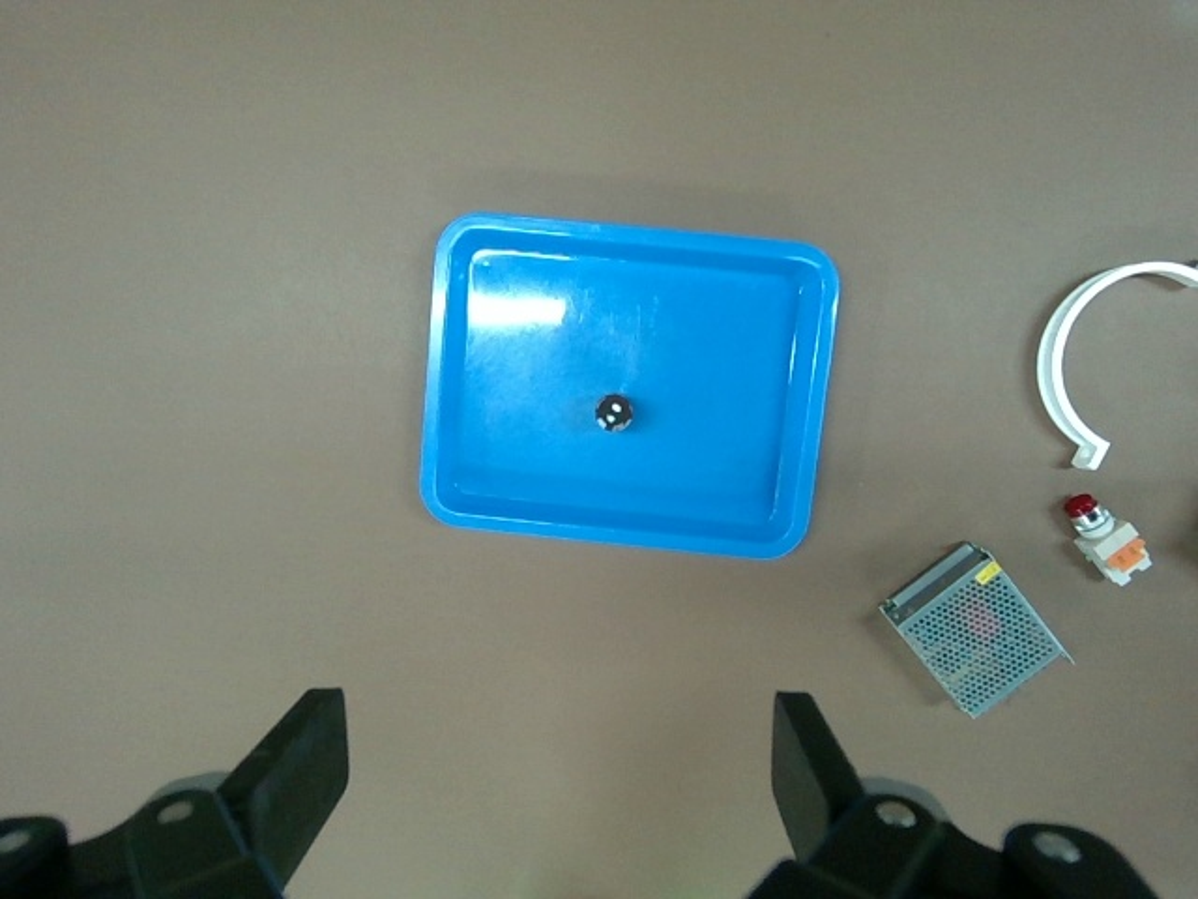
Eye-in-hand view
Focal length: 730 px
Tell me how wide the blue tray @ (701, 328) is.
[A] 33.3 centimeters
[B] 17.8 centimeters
A
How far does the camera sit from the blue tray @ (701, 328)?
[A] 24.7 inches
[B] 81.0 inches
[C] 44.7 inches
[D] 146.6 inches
A
